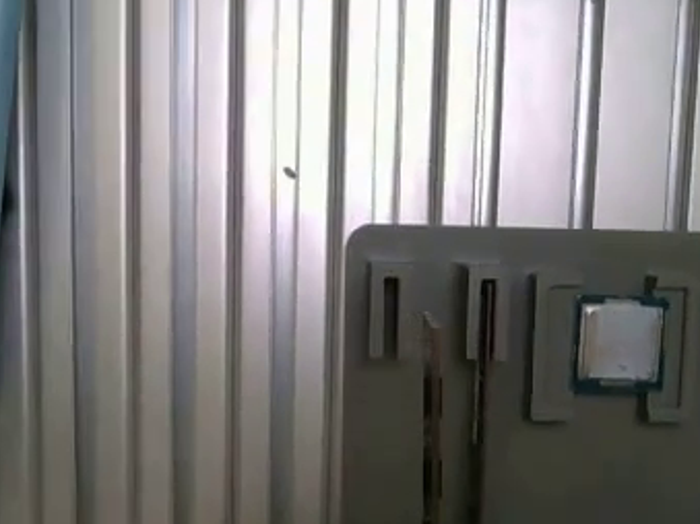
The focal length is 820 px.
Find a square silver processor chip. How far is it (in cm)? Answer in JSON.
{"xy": [618, 326], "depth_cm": 31.4}
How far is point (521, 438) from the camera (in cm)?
32.8
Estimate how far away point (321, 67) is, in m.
0.317
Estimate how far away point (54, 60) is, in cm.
31.2
